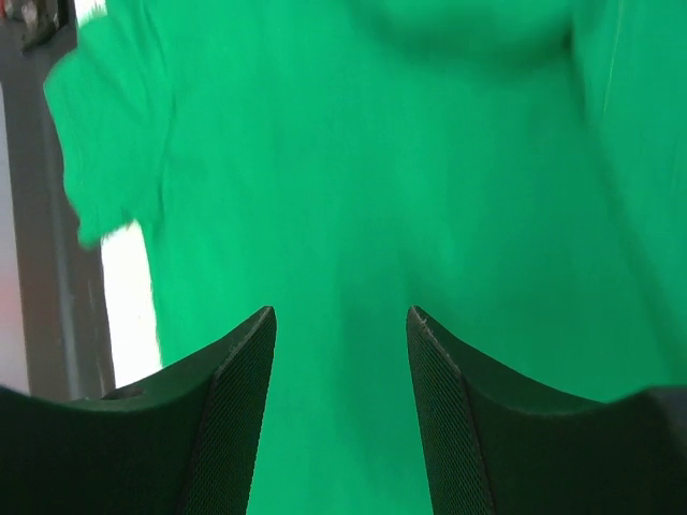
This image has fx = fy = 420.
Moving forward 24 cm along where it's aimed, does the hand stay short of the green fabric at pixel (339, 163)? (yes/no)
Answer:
no
